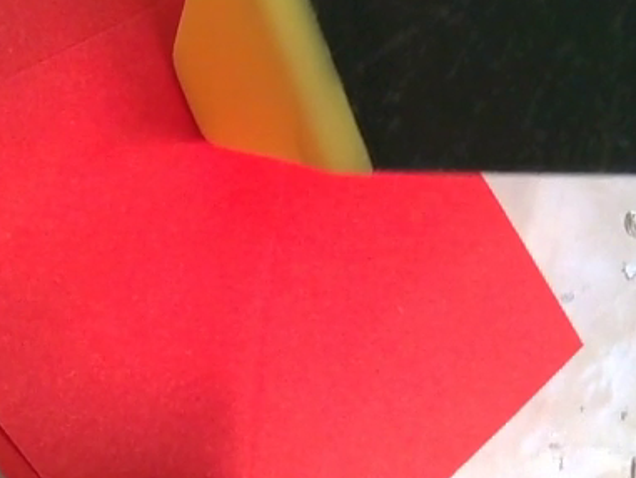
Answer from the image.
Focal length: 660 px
In the real scene, the spot at pixel (121, 104) and the spot at pixel (299, 111) are separated by 4.4cm, point to point.
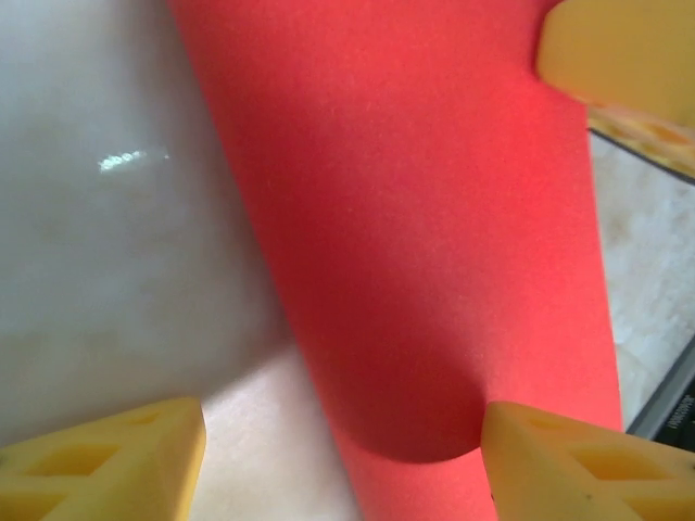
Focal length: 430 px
In the real scene, the spot at pixel (323, 56) and the spot at pixel (424, 266) are separated by 4.2cm, point to point.
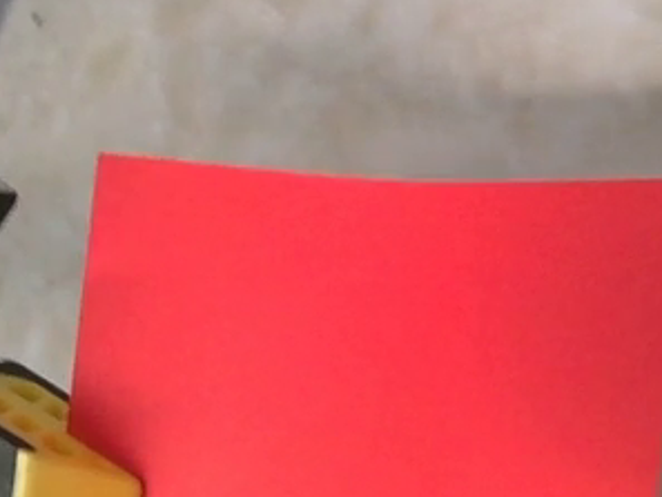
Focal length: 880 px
In the real scene, the spot at pixel (417, 417) and the spot at pixel (41, 266) are separated by 40.9cm, point to point.
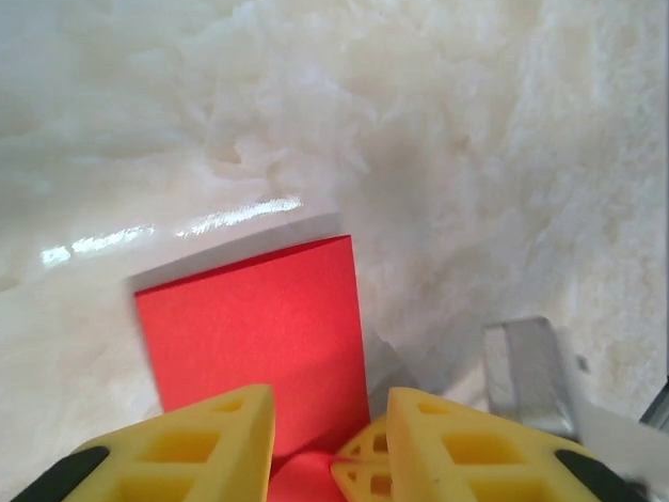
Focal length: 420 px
In the real scene, the spot at pixel (237, 239) and the spot at pixel (603, 73) are separated by 37.3cm, point to point.
